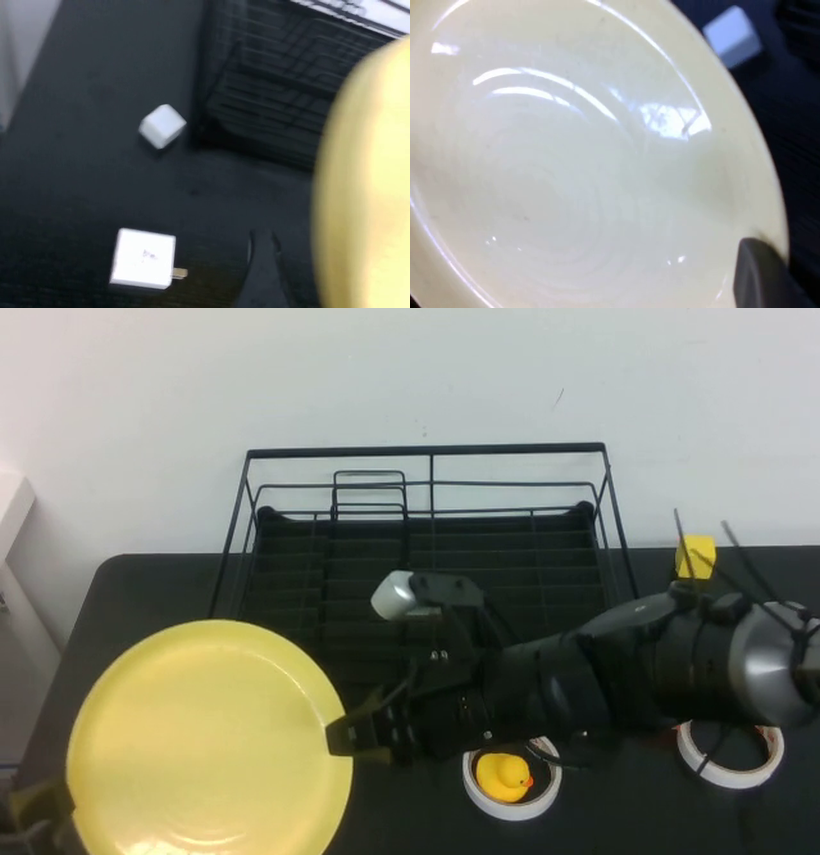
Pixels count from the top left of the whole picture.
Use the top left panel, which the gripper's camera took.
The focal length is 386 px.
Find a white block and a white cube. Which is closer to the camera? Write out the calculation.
White block: pixel (143, 258), depth: about 36.3 cm
White cube: pixel (161, 125), depth: about 44.0 cm
Comparison: 36.3 < 44.0
Closer to the camera: white block
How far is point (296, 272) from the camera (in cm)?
43.7
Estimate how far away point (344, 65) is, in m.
0.65
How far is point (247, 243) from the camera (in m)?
0.43
